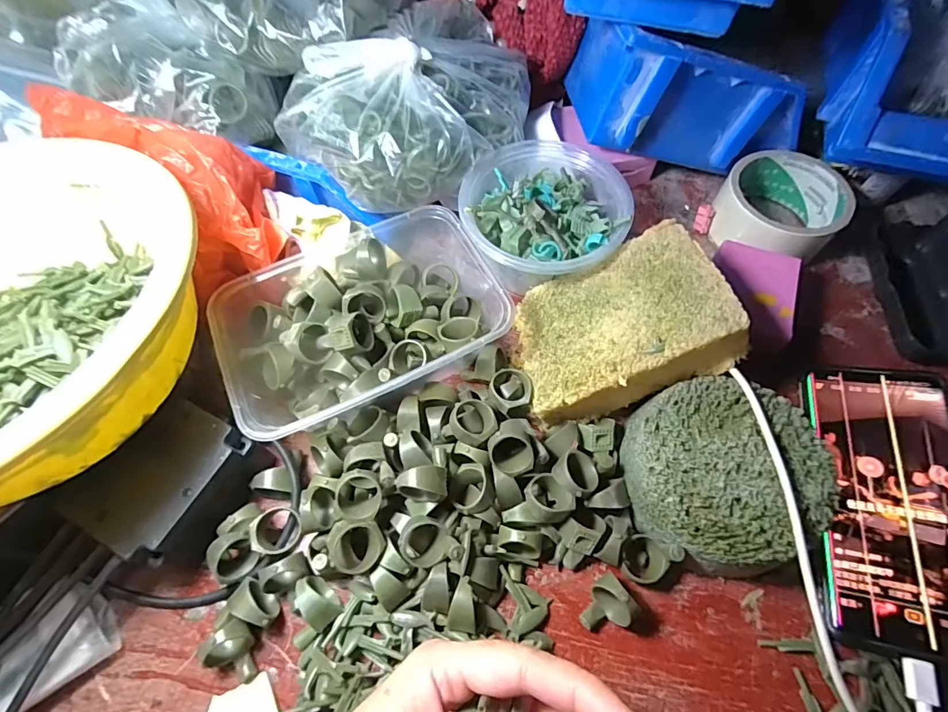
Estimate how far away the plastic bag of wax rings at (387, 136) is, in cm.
30.5
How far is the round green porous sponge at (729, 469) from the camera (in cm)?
26.0
